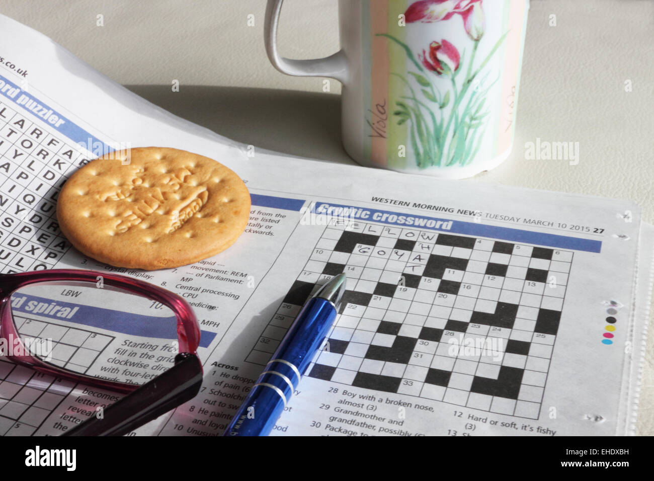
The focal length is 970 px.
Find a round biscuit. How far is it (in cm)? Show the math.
Pixel: (152, 209)
Opposite edges: (57, 210), (249, 206)
Span in pixels = √((249 - 57)² + (210 - 206)²) = 192 px
Physical span ≈ 7.3 cm
Distance = focal length · physical span / span in pixels = 970 · 7.3 / 192 = 36.9 cm
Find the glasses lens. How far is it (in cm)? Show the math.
Pixel: (93, 330)
Opposite edges: (11, 313), (177, 347)
Span in pixels = √((177 - 11)² + (347 - 313)²) = 169 px
Physical span ≈ 5.7 cm
Distance = focal length · physical span / span in pixels = 970 · 5.7 / 169 = 32.7 cm
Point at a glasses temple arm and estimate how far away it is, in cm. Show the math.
Pixel: (147, 401)
Opposite edges: (62, 435), (200, 368)
Span in pixels = √((200 - 62)² + (435 - 368)²) = 153 px
Physical span ≈ 4.5 cm
Distance = focal length · physical span / span in pixels = 970 · 4.5 / 153 = 28.5 cm
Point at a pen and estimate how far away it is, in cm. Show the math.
Pixel: (288, 363)
Opposite edges: (242, 434), (343, 273)
Span in pixels = √((343 - 242)² + (434 - 273)²) = 190 px
Physical span ≈ 5.8 cm
Distance = focal length · physical span / span in pixels = 970 · 5.8 / 190 = 29.6 cm
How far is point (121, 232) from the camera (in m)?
0.357
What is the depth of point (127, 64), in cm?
49.1
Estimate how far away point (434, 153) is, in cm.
38.7
